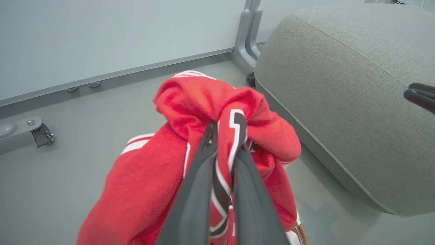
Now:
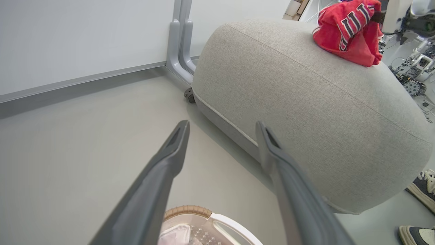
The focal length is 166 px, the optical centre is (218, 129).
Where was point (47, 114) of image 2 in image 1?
[146, 88]
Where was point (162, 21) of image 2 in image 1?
[235, 11]
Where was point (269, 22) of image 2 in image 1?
[339, 10]
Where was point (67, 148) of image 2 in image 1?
[158, 114]
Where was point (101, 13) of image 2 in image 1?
[187, 9]
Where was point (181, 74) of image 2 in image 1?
[246, 60]
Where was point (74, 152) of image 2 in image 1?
[163, 117]
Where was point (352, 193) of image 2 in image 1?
[398, 191]
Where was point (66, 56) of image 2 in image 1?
[161, 45]
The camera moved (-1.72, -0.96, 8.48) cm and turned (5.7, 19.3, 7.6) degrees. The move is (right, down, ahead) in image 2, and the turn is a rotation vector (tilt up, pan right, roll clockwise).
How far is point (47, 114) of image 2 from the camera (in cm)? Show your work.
Same point in image 1: (146, 88)
Lens distortion: too large to triangulate
Depth by eye ≈ 44.3 cm
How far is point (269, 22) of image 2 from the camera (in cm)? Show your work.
Same point in image 1: (339, 10)
Lens distortion: too large to triangulate
Depth by eye ≈ 43.3 cm
